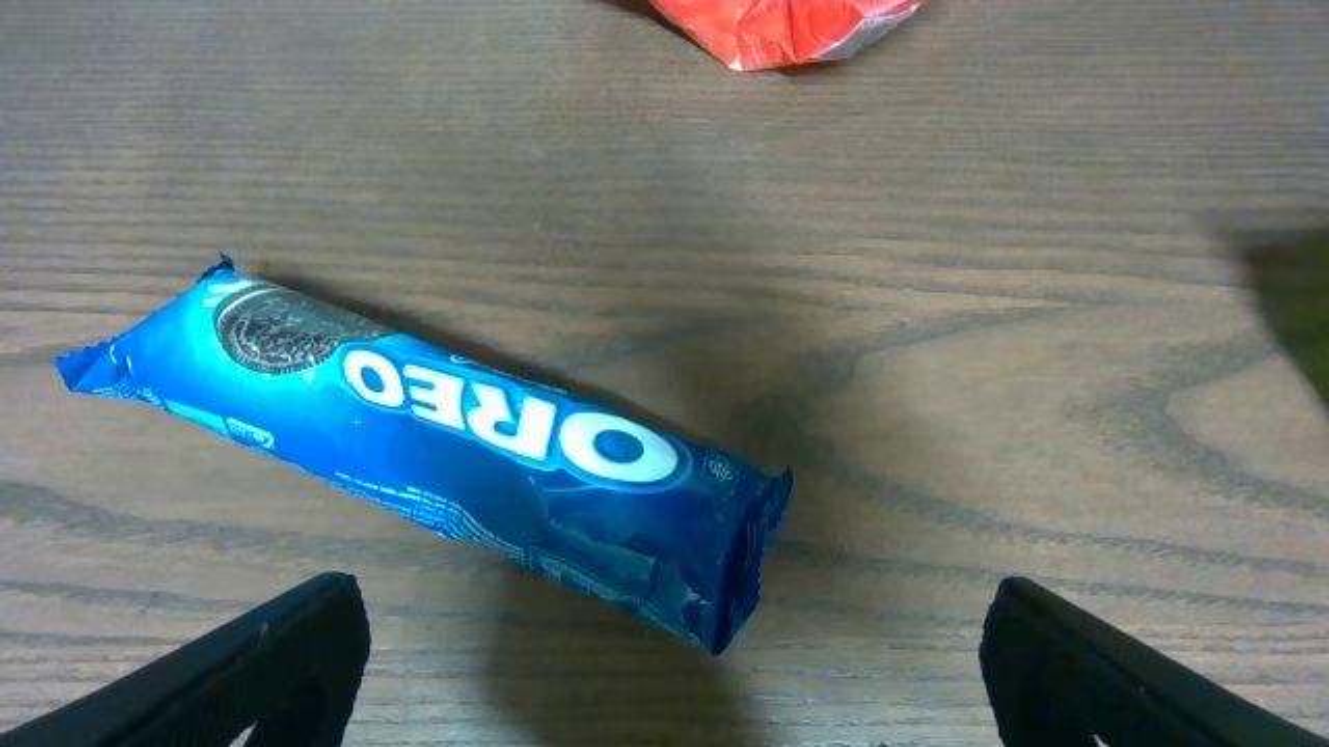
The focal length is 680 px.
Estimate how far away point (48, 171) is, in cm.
24.0
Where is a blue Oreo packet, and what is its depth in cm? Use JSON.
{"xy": [626, 509], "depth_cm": 15.8}
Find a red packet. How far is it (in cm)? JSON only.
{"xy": [763, 34], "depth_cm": 23.8}
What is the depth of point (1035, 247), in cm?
22.3
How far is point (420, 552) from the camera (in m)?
0.19
